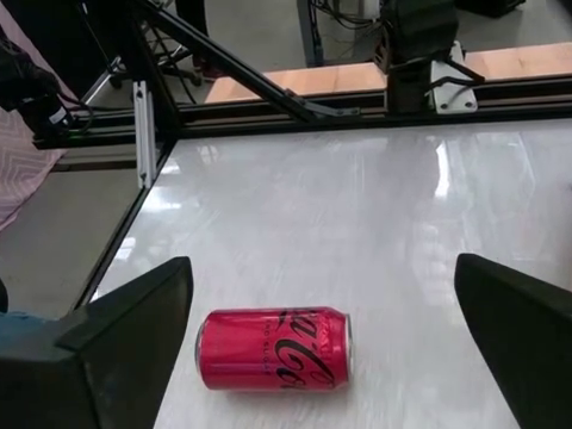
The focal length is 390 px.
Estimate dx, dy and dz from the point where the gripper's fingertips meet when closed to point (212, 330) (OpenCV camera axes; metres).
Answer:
(-0.070, 0.076, 0.207)

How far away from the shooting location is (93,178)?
2118 millimetres

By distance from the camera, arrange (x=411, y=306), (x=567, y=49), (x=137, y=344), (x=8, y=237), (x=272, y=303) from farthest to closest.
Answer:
(x=8, y=237) → (x=567, y=49) → (x=272, y=303) → (x=411, y=306) → (x=137, y=344)

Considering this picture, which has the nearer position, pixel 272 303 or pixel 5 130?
pixel 272 303

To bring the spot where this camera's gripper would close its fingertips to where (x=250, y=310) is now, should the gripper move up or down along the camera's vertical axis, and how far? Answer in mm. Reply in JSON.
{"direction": "down", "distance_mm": 62}

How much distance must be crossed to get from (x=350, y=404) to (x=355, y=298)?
9.8 centimetres

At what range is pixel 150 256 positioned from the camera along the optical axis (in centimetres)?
47.2

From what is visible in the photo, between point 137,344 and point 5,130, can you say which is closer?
point 137,344

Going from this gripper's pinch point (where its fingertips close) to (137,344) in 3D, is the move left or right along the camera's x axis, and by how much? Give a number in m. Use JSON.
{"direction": "left", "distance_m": 0.040}

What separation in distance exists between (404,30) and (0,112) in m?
2.29

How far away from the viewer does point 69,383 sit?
0.190 feet

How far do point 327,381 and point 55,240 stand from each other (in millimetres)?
1899

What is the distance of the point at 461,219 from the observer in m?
0.41

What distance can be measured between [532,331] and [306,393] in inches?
11.21

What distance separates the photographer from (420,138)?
0.51 meters

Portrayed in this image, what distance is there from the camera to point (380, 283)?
384 millimetres

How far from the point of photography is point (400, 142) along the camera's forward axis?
20.31 inches

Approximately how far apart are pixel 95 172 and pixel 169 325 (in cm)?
231.6

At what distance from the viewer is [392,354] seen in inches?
13.23

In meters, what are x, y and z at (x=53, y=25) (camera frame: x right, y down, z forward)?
(-1.471, -1.193, 2.432)

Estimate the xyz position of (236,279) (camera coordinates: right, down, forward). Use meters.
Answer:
(-0.054, 0.071, 0.424)

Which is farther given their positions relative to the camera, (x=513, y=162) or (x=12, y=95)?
(x=12, y=95)

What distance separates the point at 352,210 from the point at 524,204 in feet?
0.60

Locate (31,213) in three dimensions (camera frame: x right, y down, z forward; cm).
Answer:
(-133.1, -0.3, 201.9)

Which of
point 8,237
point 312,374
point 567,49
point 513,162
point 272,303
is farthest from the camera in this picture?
point 8,237

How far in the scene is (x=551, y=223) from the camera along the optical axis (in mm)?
387

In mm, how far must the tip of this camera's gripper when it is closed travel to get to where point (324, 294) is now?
289
